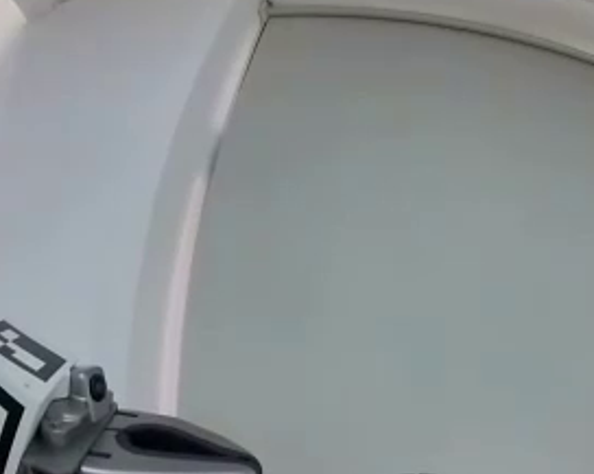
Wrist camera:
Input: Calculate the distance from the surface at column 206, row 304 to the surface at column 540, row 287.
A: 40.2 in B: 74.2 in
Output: A
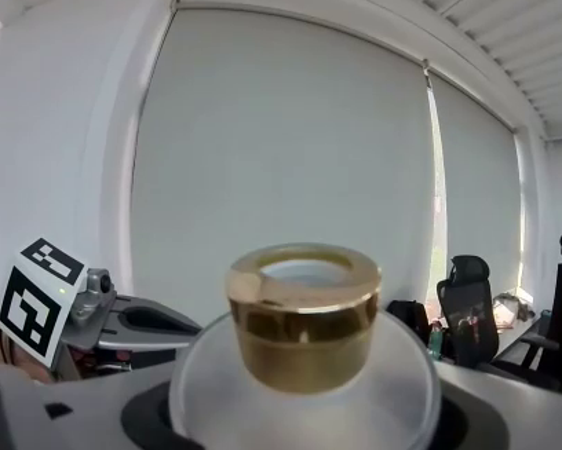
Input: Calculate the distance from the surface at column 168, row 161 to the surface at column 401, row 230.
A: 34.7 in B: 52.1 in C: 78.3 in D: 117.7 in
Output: B
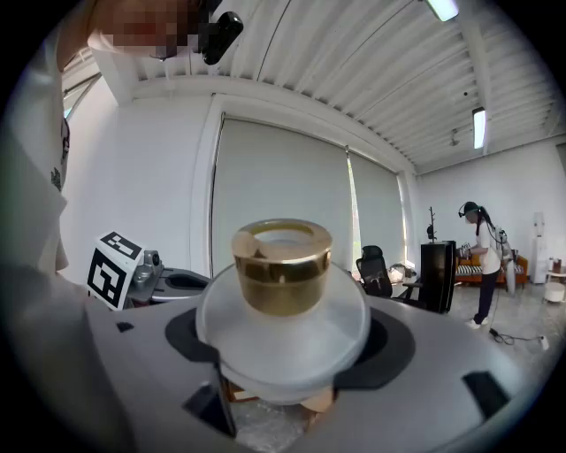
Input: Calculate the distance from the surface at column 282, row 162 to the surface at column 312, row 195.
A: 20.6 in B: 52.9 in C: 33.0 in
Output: A
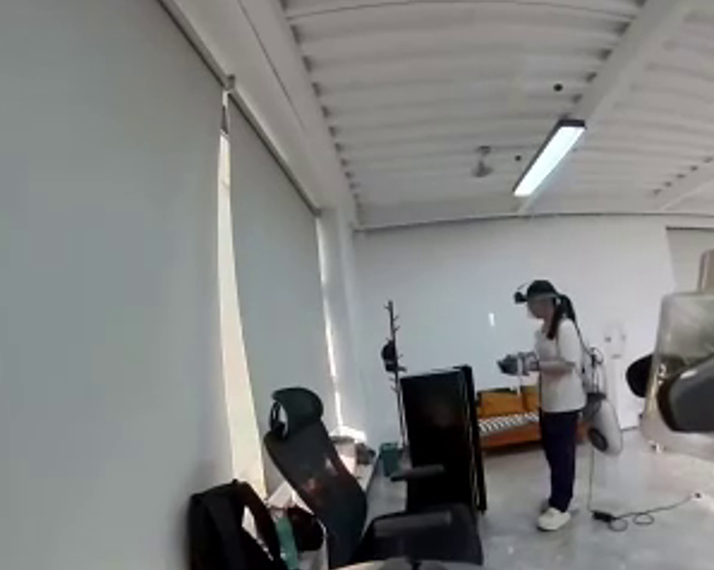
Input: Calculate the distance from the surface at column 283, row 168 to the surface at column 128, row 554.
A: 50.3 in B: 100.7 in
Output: B
